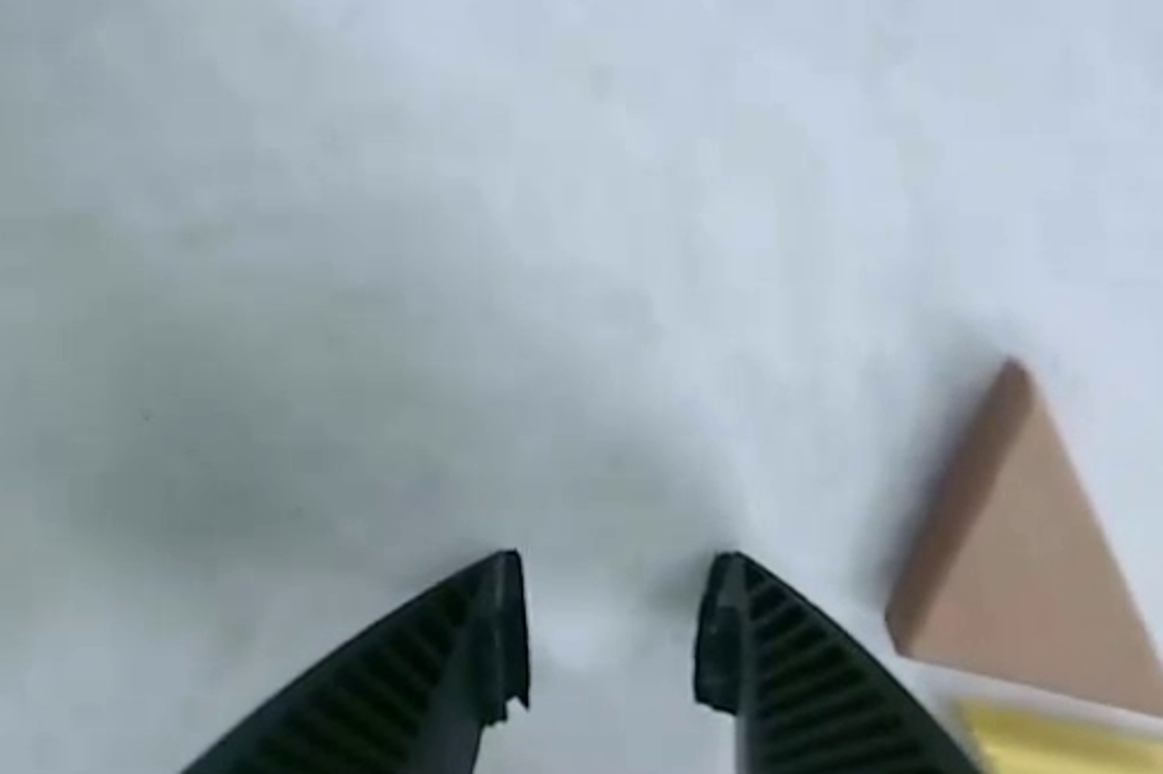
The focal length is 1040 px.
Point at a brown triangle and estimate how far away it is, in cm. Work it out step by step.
Pixel: (1027, 550)
Endpoints: (890, 631), (1104, 536)
Span in the image = sqrt((1104 - 890)^2 + (631 - 536)^2) = 234 px
Physical span ≈ 2.4 cm
Depth = focal length * physical span / span in the image = 1040 * 2.4 / 234 = 10.7 cm
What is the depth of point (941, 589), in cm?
11.1
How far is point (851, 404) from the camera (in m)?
0.110
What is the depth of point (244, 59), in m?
0.099
